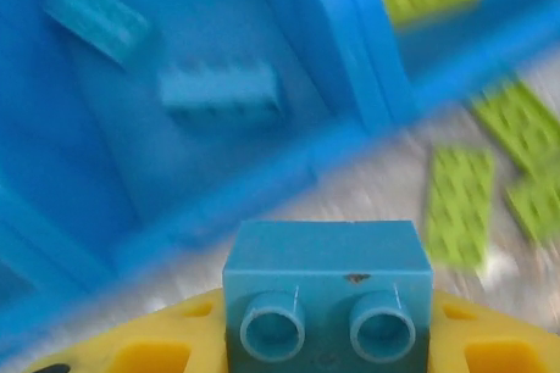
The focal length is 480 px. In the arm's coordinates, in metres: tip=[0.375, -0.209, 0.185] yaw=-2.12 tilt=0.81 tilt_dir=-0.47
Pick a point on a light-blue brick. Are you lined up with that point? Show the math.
Light-blue brick: pixel (326, 272)
Where the gripper would land, going straight down: (326, 318)
Error right in the picture ≈ 0.002 m
Error up in the picture ≈ 0.006 m
Picture right, in the arm's axes = (cos(yaw), sin(yaw)) = (cos(-2.12), sin(-2.12)) = (-0.522, -0.853)
Picture up, in the arm's axes = (-sin(yaw), cos(yaw)) = (0.853, -0.522)
Move = error right × picture right + error up × picture up = 0.002 × (-0.522, -0.853) + 0.006 × (0.853, -0.522) = (0.004, -0.005) m
New position = tip + move = (0.375, -0.209) + (0.004, -0.005) = (0.379, -0.214) m
Distance to move = √(0.004² + (-0.005)²) = 0.006 m
Lined up (within 0.02 m)? 0.006 < 0.02, so yes
